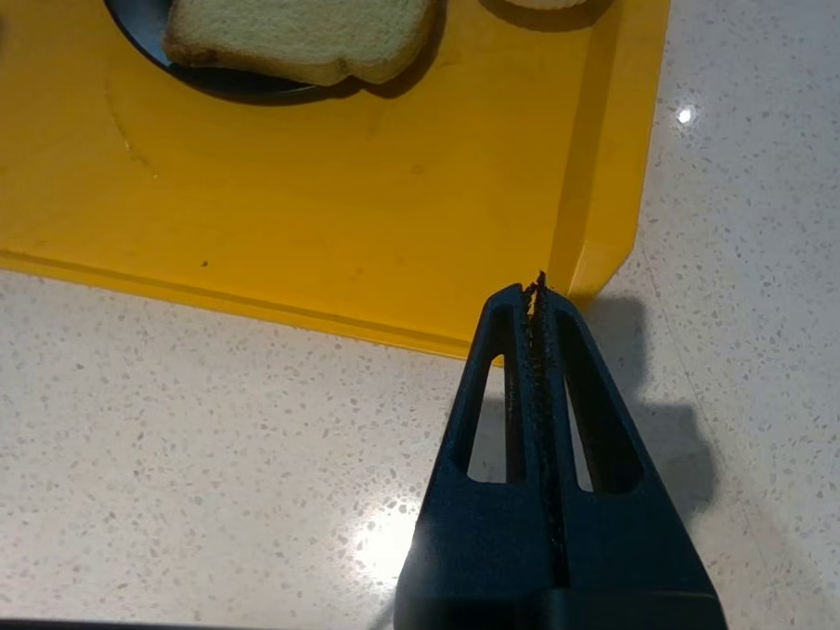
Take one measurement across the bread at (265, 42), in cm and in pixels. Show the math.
True span ~ 13.8 cm
Edges: (162, 42), (424, 42)
Span in the image = 424 - 162 = 262 px
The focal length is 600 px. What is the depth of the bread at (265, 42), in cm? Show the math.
Depth = focal length * true span / span in the image = 600 * 13.8 / 262 = 31.6 cm
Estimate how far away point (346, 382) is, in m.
0.305
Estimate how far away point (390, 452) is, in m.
0.299
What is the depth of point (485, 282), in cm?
31.4
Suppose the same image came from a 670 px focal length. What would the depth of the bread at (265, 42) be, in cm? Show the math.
Depth = focal length * true span / span in the image = 670 * 13.8 / 262 = 35.3 cm
